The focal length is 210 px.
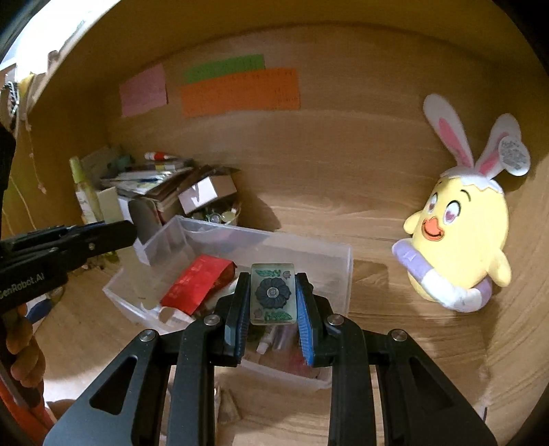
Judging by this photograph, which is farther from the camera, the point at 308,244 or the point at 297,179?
the point at 297,179

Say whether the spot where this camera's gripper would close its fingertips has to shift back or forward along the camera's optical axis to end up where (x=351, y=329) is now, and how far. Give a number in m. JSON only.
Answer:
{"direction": "back", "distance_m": 0.059}

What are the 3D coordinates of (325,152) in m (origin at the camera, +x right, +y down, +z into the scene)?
(0.082, -0.113, 0.295)

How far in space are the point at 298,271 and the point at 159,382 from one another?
24.3cm

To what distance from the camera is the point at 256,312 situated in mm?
110

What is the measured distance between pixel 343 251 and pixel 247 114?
0.793 feet

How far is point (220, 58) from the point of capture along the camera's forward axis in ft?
0.799

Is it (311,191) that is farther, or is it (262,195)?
(262,195)

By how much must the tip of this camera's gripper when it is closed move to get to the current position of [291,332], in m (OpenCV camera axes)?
(0.022, 0.080, 0.085)

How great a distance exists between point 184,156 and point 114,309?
301mm

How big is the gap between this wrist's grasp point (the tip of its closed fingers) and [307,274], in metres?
0.159

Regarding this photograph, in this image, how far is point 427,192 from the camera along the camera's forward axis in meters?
0.269

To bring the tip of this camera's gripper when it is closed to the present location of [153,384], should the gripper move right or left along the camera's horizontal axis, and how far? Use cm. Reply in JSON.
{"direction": "left", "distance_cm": 3.9}

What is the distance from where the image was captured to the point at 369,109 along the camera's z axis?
0.236 m

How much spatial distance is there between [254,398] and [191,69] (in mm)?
462

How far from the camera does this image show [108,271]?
31.6 centimetres

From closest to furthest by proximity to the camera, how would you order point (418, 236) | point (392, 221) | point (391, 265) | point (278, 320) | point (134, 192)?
1. point (278, 320)
2. point (418, 236)
3. point (134, 192)
4. point (391, 265)
5. point (392, 221)

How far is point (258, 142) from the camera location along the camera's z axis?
12.43 inches

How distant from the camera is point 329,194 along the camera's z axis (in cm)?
33.2

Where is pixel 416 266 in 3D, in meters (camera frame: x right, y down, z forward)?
(0.165, 0.044, 0.196)

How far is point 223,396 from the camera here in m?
0.156

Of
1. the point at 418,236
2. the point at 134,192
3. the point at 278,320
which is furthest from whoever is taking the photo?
the point at 134,192

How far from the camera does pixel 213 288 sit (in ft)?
0.824

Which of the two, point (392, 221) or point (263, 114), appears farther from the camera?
point (392, 221)

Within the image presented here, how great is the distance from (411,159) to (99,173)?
57.4 cm

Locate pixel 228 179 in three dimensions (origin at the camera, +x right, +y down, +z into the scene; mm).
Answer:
(-71, -82, 354)

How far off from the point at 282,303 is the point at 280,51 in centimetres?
30.9
